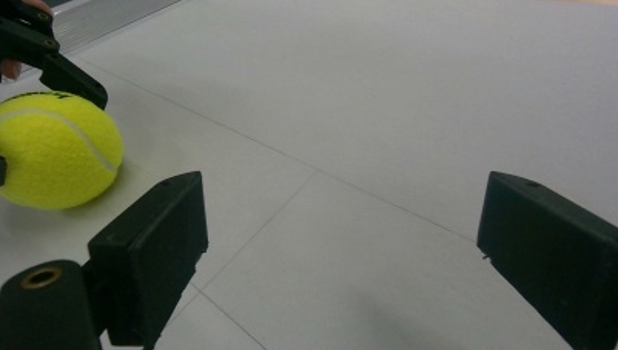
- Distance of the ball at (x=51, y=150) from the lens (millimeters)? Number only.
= 164
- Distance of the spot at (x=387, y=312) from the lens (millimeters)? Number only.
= 141
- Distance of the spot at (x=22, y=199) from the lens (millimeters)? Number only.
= 170
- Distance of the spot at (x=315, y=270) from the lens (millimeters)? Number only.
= 157
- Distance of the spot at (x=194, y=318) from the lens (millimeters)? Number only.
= 147
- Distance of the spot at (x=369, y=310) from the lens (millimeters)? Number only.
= 142
